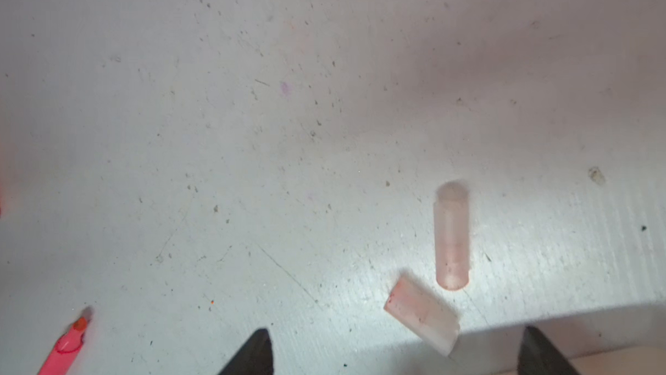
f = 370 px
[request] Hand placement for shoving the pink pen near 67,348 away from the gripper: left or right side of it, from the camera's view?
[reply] right
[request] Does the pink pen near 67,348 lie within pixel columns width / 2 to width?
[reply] no
